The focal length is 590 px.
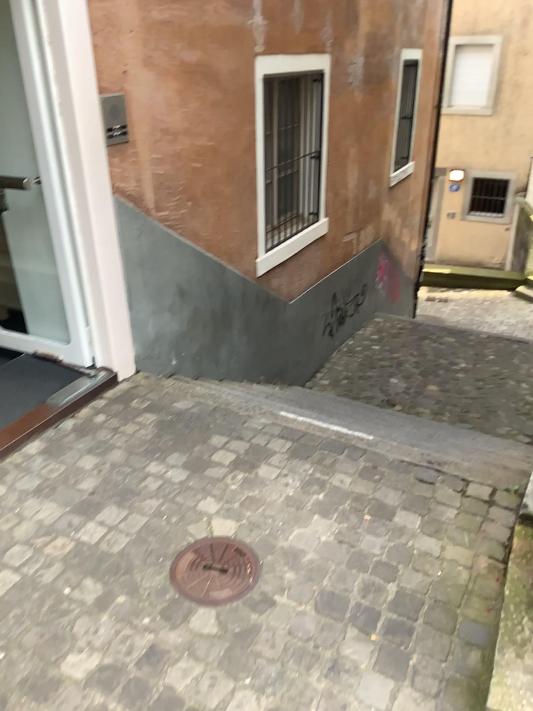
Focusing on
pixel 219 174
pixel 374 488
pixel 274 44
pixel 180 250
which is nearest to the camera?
pixel 374 488

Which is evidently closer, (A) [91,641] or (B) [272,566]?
(A) [91,641]

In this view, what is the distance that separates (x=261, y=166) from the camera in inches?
171

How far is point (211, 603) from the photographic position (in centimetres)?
187

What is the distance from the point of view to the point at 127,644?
1.73m

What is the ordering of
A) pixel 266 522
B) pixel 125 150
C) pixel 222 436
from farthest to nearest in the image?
pixel 125 150, pixel 222 436, pixel 266 522

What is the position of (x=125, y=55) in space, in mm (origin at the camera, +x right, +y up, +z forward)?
(-674, 1403, 2826)

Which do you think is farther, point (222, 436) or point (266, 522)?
point (222, 436)

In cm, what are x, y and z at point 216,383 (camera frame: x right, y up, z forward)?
(-29, -21, 351)

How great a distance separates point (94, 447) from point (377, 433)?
1703 millimetres

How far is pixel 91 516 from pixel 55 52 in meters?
1.94

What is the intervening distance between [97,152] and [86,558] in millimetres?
1799

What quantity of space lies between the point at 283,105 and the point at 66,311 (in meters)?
2.79

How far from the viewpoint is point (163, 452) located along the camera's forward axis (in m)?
2.64

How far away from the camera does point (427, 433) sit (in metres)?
3.74

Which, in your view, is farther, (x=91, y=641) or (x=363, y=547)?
(x=363, y=547)

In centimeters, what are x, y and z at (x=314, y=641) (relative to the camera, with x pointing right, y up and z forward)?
(14, -87, 174)

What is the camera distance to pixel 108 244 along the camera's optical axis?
9.61 ft

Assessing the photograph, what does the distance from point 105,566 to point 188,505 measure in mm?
407

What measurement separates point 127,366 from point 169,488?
1.03m

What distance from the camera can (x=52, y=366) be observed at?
10.6ft

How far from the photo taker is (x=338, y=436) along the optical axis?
279cm

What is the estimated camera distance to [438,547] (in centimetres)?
211
